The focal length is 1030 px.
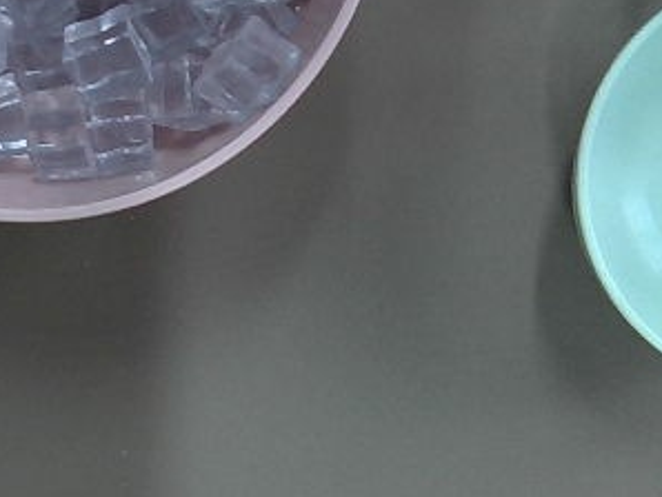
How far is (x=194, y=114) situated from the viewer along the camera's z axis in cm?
32.8

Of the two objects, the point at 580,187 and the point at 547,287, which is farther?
the point at 547,287

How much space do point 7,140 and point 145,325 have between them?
0.090 metres

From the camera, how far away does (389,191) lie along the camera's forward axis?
0.385 metres

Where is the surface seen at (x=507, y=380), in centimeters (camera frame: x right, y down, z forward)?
(6.4, 4.9, 38.7)

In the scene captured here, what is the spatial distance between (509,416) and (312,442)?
73 mm

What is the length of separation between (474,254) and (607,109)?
0.242 ft

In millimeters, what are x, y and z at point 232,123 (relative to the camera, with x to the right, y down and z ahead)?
(-31, -40, 323)

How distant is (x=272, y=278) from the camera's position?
15.04 inches

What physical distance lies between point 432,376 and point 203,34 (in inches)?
5.98

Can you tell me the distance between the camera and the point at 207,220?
381 mm

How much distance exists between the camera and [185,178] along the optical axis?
28.7cm

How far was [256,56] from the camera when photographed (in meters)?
0.320

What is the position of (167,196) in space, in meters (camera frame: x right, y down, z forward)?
(-0.061, -0.020, 0.380)

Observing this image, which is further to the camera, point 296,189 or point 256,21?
point 296,189

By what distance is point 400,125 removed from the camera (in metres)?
0.386

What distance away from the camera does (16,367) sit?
1.231 feet

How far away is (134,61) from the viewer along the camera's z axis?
324 mm

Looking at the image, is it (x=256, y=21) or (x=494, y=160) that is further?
(x=494, y=160)

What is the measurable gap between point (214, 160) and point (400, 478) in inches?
6.19

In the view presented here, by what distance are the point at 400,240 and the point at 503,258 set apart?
0.124ft
